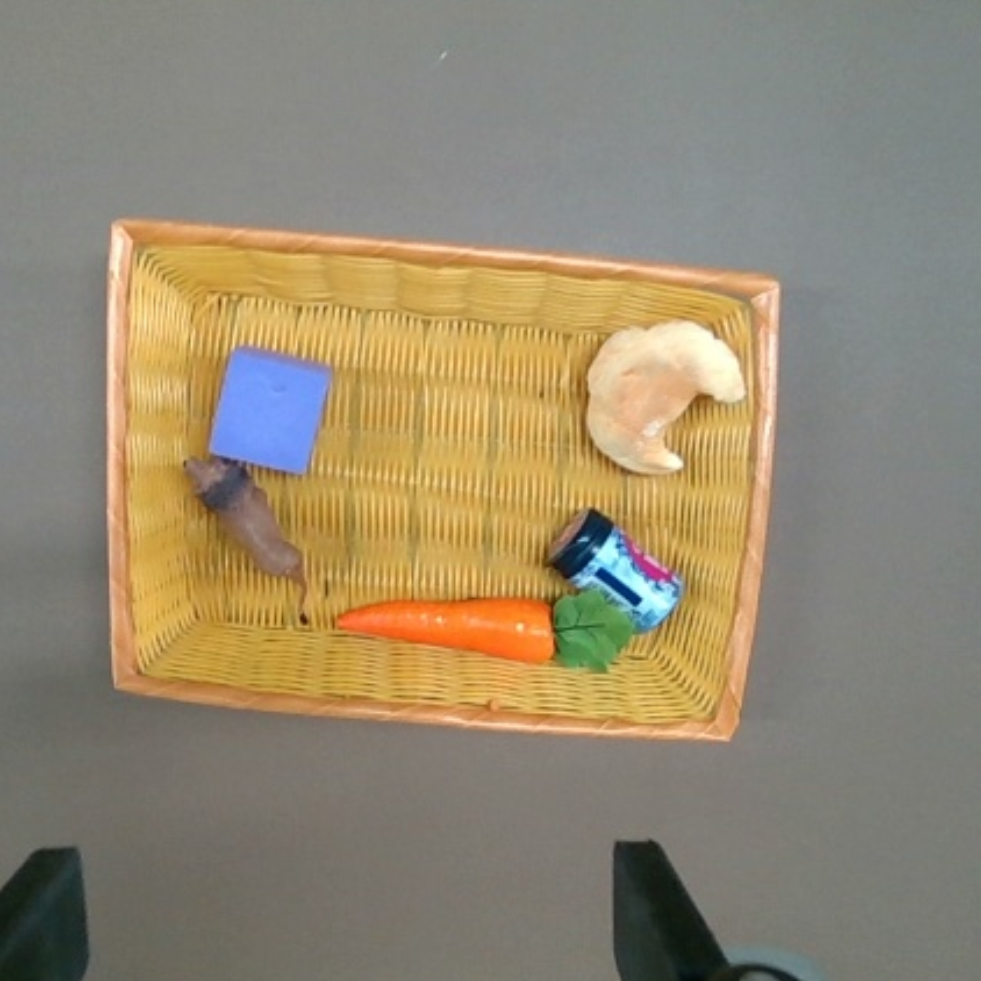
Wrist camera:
The purple cube at (x=270, y=410) measures 58 mm across.
Relative to the camera, the yellow wicker tray at (x=456, y=456) sits at a depth of 595 mm.
For the yellow wicker tray at (x=456, y=456), the width is 392 mm.
